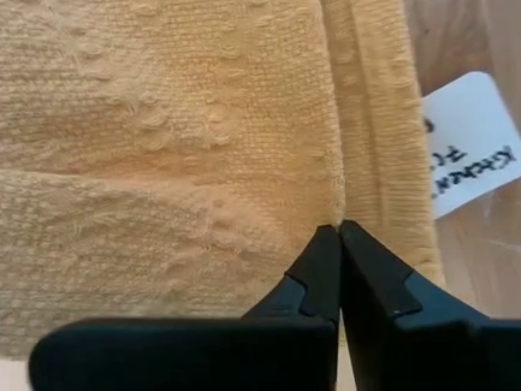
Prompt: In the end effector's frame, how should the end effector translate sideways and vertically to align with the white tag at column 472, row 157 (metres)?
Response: right 0.041 m, then up 0.022 m

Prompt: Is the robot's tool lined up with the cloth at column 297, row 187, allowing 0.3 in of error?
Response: no

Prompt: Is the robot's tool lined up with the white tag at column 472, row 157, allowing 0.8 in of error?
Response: no

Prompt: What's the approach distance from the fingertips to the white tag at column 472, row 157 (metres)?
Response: approximately 0.014 m

